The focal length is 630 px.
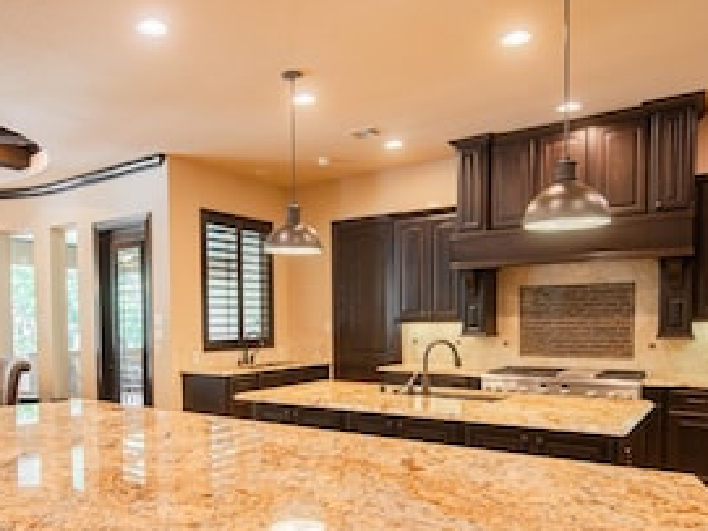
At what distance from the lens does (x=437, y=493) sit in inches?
63.9

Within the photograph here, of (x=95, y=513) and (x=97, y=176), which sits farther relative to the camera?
(x=97, y=176)

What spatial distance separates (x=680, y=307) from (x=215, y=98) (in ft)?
12.3

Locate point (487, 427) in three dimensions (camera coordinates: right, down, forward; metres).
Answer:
(0.65, 0.84, 3.20)

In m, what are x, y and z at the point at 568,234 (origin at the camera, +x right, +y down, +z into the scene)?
(1.57, -0.19, 5.09)

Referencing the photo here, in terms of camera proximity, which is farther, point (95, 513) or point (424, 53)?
point (424, 53)

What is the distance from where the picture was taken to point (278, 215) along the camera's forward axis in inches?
280

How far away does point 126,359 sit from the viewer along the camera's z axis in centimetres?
608

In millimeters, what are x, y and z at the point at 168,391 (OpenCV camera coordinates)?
(-1733, 1170, 5509)

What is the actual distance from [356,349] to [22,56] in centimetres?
411

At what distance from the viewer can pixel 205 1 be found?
3055 millimetres

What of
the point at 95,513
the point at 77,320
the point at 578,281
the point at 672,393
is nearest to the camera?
the point at 95,513

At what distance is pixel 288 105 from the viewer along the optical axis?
4.59 meters

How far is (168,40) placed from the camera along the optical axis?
11.3 feet

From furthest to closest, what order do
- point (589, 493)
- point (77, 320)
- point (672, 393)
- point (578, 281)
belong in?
point (77, 320), point (578, 281), point (672, 393), point (589, 493)

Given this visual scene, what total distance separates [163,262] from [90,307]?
4.29ft

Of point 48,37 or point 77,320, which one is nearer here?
point 48,37

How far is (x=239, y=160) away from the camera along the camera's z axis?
19.6 feet

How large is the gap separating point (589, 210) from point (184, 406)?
12.6 ft

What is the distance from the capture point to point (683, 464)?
4.64 metres

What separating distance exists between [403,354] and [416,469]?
175 inches

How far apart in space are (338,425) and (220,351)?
2.66 m

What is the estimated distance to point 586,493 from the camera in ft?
5.50
